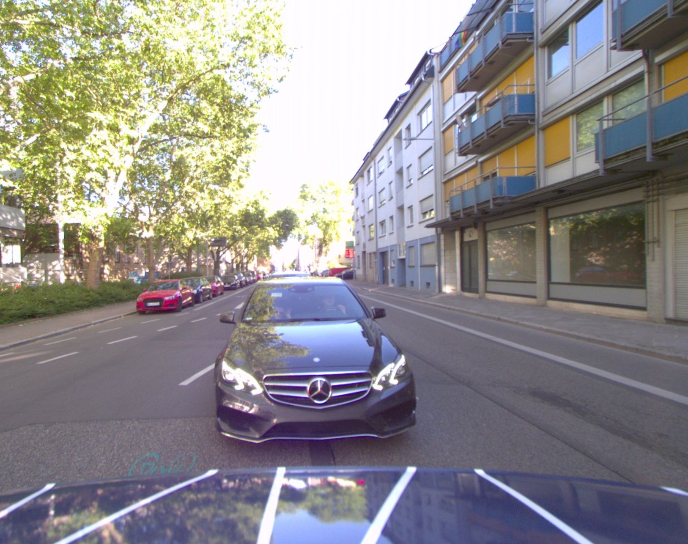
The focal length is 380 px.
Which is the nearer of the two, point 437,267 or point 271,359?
point 271,359

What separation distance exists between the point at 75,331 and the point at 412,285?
21542 millimetres

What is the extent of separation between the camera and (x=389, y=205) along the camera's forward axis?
109ft

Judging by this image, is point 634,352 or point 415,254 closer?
point 634,352

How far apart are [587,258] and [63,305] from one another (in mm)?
22008

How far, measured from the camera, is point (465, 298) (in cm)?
1981

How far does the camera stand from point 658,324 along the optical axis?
10.3 metres

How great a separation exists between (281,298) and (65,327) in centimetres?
1080

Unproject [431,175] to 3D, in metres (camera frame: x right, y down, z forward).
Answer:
(4.79, -5.63, 23.73)

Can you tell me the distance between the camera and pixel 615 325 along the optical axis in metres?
11.1

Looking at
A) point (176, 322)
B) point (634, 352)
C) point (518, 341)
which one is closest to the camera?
point (634, 352)

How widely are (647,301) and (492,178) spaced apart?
821 cm

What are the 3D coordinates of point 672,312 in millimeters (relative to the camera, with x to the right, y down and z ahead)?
(7268, 933, 10127)

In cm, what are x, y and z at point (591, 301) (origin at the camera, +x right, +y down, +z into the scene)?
(691, 87, 1243)

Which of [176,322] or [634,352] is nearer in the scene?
[634,352]

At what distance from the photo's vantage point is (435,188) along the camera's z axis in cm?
2310

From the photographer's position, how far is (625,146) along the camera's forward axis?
931cm

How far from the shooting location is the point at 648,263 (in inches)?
410

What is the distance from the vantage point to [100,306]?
53.0 feet

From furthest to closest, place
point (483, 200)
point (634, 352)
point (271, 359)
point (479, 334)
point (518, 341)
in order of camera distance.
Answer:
point (483, 200) > point (479, 334) > point (518, 341) > point (634, 352) > point (271, 359)

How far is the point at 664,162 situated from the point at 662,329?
12.7ft

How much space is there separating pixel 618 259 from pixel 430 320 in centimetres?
1098

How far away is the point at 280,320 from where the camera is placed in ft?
16.9
